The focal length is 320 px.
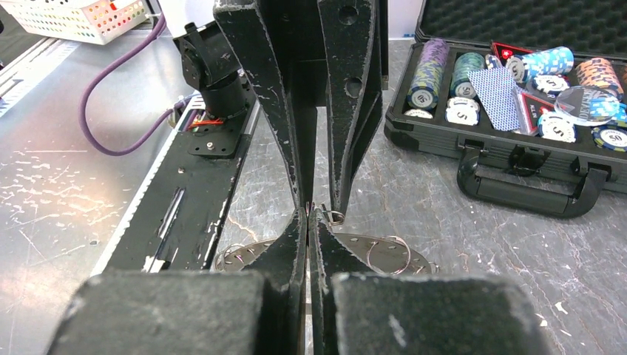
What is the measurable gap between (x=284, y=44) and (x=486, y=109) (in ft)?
1.052

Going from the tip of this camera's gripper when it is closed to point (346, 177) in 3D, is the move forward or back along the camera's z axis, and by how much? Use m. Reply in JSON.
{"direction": "forward", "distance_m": 0.022}

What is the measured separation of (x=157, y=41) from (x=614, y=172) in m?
0.798

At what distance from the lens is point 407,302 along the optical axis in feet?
0.104

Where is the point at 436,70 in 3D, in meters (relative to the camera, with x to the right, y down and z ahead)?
(0.168, -0.146, 0.430)

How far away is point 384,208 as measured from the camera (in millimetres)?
380

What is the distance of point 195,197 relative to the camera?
16.23 inches

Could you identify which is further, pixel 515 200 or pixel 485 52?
pixel 485 52

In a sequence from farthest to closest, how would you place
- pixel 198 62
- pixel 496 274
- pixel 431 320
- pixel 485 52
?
1. pixel 485 52
2. pixel 198 62
3. pixel 496 274
4. pixel 431 320

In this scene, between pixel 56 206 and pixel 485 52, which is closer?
pixel 56 206

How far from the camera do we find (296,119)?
166 millimetres

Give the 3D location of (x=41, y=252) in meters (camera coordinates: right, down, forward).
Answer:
(-0.321, 0.088, 0.376)

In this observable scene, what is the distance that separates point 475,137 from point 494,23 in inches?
9.83

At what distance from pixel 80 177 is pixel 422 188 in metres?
0.469

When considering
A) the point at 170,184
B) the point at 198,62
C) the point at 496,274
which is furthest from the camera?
the point at 170,184

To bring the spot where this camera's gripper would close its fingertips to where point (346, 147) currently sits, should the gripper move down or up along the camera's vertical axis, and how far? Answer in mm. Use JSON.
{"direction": "up", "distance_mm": 32}

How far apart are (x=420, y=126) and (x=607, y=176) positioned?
0.192m

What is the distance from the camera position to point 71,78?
626 millimetres

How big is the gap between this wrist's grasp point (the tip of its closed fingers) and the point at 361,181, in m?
0.267

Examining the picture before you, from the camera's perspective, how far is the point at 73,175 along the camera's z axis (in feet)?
1.486

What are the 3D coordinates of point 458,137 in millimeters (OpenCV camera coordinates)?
(170, -48, 370)

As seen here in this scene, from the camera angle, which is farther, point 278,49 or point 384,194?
point 384,194

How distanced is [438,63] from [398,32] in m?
0.243

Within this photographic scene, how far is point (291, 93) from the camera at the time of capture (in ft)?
0.521

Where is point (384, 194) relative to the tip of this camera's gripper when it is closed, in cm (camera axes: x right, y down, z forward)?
(9.0, 0.2, 24.4)

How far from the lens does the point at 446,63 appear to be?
1.515 feet

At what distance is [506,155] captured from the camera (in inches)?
14.33
